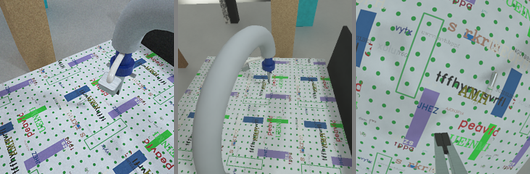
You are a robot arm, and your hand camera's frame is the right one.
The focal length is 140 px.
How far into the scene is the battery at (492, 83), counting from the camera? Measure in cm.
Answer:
Somewhere near 27.2 centimeters.
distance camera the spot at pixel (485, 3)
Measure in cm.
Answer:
I'd estimate 24.0 centimeters.
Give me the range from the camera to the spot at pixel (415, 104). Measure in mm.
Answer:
About 273 millimeters.
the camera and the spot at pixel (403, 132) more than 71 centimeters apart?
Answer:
no
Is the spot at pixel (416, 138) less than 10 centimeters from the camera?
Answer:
no
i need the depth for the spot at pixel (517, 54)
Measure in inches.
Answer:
The camera is 10.8 inches from the spot at pixel (517, 54).
